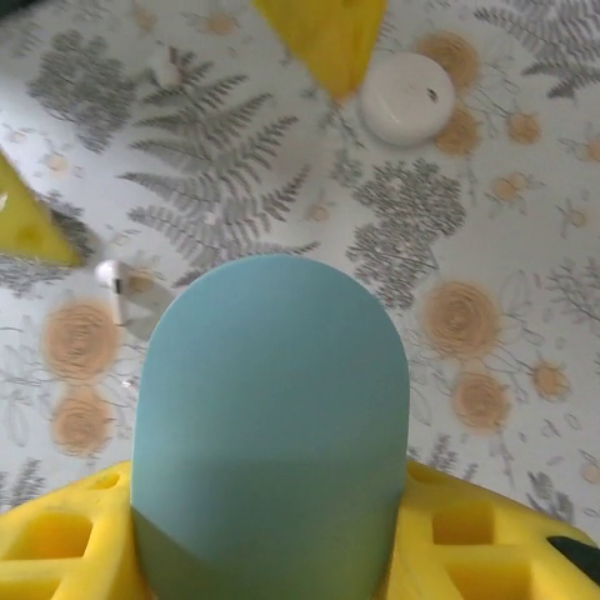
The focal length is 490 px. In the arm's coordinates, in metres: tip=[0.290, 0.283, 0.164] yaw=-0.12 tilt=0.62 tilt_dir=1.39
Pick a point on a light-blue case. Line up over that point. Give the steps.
Light-blue case: pixel (269, 413)
Spot straight below the gripper: (259, 485)
Error right in the picture ≈ 0.000 m
Error up in the picture ≈ 0.015 m
Picture right, in the arm's axes = (cos(yaw), sin(yaw)) = (cos(-0.12), sin(-0.12)) = (0.993, -0.120)
Picture up, in the arm's axes = (-sin(yaw), cos(yaw)) = (0.120, 0.993)
Move = error right × picture right + error up × picture up = 0.000 × (0.993, -0.120) + 0.015 × (0.120, 0.993) = (0.002, 0.015) m
Goal = tip + move = (0.290, 0.283) + (0.002, 0.015) = (0.292, 0.298) m
Length of the move = √(0.002² + 0.015²) = 0.015 m
Lined up before moving (within 0.02 m)? 0.015 < 0.02, so yes
